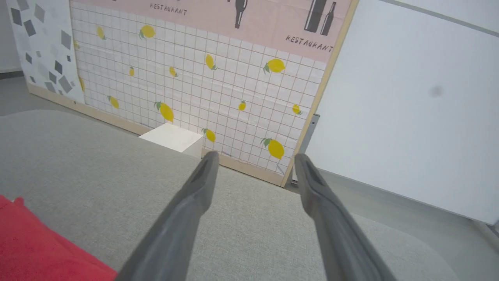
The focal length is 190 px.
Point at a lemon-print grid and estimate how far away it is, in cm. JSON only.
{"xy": [203, 95], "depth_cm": 90.4}
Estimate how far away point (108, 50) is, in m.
0.936
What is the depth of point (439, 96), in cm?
78.4
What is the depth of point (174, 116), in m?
0.996
